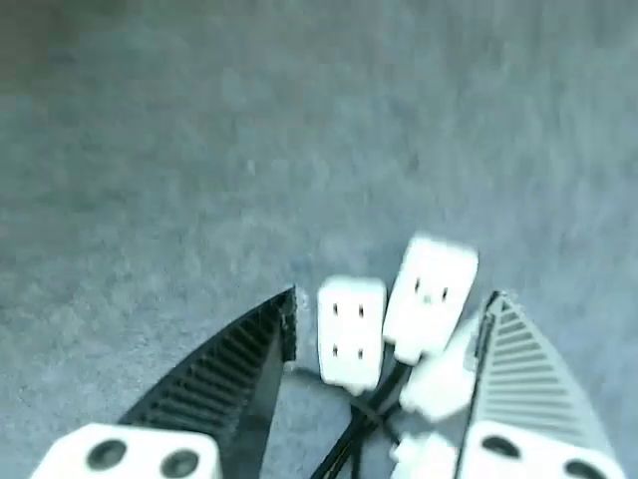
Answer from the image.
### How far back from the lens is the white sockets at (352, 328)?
Depth: 20.4 cm.

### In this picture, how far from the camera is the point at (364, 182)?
21.3 cm from the camera.

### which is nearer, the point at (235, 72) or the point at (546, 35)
The point at (546, 35) is the nearer one.

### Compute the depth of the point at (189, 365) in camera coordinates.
9.5 cm or so.

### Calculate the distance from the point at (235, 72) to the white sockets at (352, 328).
It comes to 13.7 cm.

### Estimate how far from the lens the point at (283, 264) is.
It's about 22.8 cm away.

